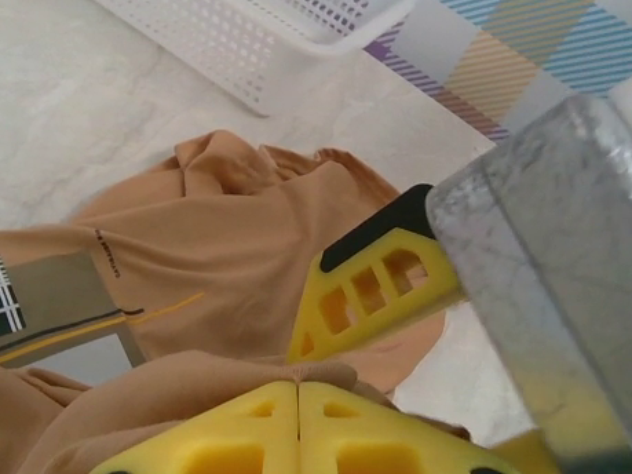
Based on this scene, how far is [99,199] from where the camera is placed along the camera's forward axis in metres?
0.348

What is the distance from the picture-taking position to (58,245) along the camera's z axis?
31.9 centimetres

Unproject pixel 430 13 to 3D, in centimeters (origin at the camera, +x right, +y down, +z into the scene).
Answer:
(14.5, -28.4, 67.6)

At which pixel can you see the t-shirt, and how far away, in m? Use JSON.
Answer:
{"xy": [234, 207], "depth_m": 0.383}

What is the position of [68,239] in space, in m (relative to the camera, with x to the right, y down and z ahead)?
(-0.151, 0.001, 0.322)

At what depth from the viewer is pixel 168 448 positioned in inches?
2.66

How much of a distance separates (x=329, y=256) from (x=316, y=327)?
0.78 inches

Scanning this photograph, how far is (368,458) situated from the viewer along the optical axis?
0.071m

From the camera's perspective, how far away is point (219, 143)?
1.262 ft

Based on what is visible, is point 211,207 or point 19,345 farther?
point 211,207

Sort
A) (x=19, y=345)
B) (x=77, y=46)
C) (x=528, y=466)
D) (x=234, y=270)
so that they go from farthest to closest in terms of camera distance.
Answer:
(x=77, y=46), (x=234, y=270), (x=19, y=345), (x=528, y=466)

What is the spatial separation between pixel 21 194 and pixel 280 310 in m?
0.185

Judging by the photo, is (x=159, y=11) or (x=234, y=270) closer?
(x=234, y=270)

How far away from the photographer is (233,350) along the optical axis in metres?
0.324

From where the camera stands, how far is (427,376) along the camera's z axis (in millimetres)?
382

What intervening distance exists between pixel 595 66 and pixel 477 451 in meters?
0.663

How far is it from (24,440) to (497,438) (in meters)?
0.288

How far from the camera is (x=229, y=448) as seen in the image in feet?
0.228
